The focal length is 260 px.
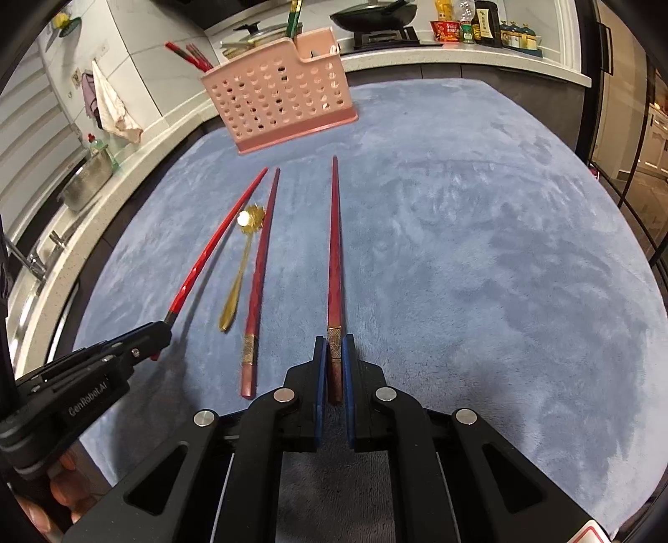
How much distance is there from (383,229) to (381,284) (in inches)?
1.80

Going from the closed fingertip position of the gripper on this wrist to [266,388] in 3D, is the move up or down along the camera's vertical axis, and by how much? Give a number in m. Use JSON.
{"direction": "down", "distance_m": 0.025}

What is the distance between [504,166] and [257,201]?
0.246 meters

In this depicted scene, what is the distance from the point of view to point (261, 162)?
301 millimetres

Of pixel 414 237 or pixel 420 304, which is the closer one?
pixel 420 304

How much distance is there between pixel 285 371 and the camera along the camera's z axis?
0.456ft

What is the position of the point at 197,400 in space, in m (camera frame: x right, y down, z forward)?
(-0.092, 0.080, 0.141)

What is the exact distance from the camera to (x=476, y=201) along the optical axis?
171 mm

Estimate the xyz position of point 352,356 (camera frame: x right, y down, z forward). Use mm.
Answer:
(6, 30, 100)

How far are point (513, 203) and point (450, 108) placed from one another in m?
0.220

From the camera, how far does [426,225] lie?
17.1 cm

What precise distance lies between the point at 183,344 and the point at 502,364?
0.692ft

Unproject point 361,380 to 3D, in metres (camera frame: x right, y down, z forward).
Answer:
(0.009, 0.034, 0.084)

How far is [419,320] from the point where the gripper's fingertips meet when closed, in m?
0.047

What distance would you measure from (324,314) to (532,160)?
0.828ft

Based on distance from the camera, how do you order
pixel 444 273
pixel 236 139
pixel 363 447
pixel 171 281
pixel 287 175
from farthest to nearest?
1. pixel 236 139
2. pixel 287 175
3. pixel 171 281
4. pixel 444 273
5. pixel 363 447

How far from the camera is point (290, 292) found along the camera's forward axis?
0.170 metres

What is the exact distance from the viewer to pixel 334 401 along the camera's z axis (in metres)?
0.120

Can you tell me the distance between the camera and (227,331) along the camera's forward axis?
0.165 meters

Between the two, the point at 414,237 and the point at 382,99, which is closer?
the point at 414,237

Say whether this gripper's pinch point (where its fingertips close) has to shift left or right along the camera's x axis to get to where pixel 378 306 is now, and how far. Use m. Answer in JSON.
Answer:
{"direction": "right", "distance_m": 0.023}

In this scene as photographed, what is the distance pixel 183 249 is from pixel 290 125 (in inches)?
8.49

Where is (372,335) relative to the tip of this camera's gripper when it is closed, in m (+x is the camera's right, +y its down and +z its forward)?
(0.019, -0.007, 0.009)

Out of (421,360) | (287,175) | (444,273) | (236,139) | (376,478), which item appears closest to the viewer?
(376,478)

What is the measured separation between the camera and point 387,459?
3.90 inches

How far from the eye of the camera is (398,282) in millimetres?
152
